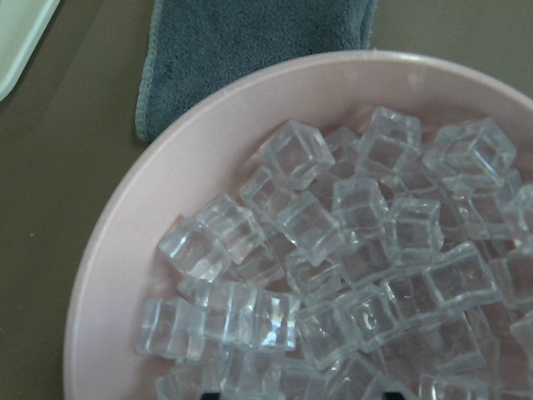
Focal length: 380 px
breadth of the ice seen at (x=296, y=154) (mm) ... 27
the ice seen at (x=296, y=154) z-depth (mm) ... 167
